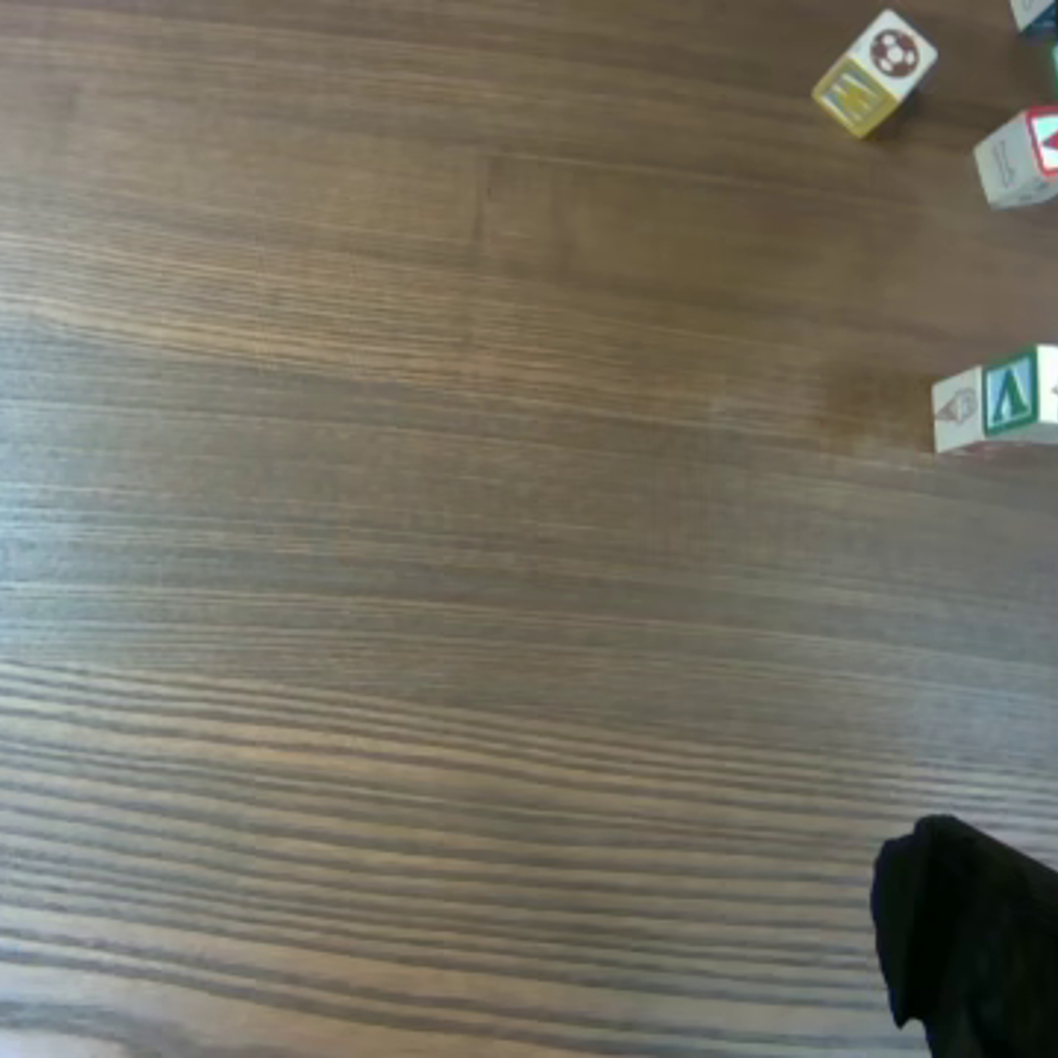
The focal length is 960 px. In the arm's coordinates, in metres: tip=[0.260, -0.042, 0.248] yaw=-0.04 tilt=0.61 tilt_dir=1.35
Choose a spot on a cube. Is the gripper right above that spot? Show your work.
Cube: at (1035, 157)
Spot straight below the gripper: (350, 722)
Offset right in the picture ≈ 0.276 m
Offset up in the picture ≈ 0.232 m
Picture right, in the arm's axes = (cos(yaw), sin(yaw)) = (cos(-0.04), sin(-0.04)) = (0.999, -0.040)
Picture up, in the arm's axes = (-sin(yaw), cos(yaw)) = (0.040, 0.999)
Move = offset right × picture right + offset up × picture up = 0.276 × (0.999, -0.040) + 0.232 × (0.040, 0.999) = (0.285, 0.221) m
Goal = tip + move = (0.260, -0.042) + (0.285, 0.221) = (0.545, 0.179) m
Distance to move = √(0.285² + 0.221²) = 0.361 m
Lined up (within 0.02 m)? 0.361 ≥ 0.02, so no
